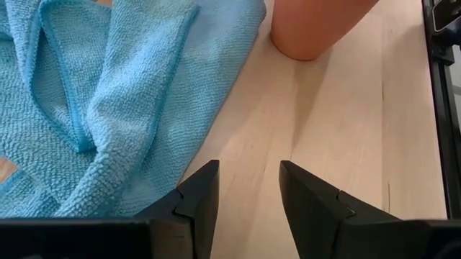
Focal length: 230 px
How would you describe where the blue cloth at (x=108, y=93) is, relative to the fingers, on all three gripper axes?
A) 8.3 centimetres to the left, then 2.9 centimetres up, then 3.9 centimetres forward
B) 8.3 centimetres to the right, then 2.9 centimetres up, then 3.9 centimetres forward
C) 8.3 centimetres to the left, then 2.9 centimetres down, then 3.9 centimetres forward
D) 8.3 centimetres to the right, then 2.9 centimetres down, then 3.9 centimetres forward

A) 8.3 centimetres to the left, then 2.9 centimetres up, then 3.9 centimetres forward

